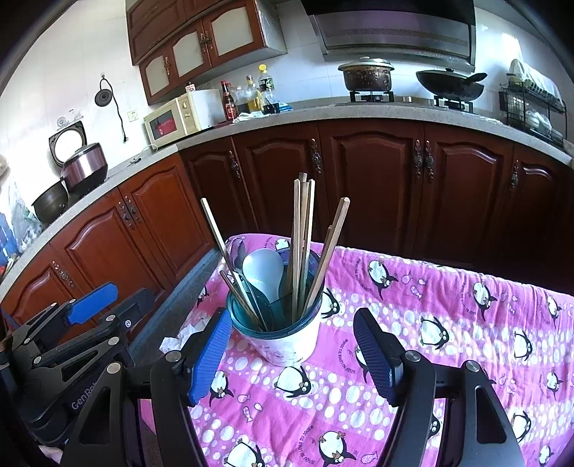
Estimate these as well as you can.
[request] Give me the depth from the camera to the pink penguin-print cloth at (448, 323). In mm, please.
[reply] 273mm.
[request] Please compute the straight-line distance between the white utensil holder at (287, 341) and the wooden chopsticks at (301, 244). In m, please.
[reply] 0.109m.
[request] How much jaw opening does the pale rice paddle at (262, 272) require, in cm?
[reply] 5.4cm.
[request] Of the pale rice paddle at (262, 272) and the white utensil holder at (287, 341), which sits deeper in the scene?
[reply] The pale rice paddle.
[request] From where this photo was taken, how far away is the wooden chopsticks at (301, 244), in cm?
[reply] 25.1cm.
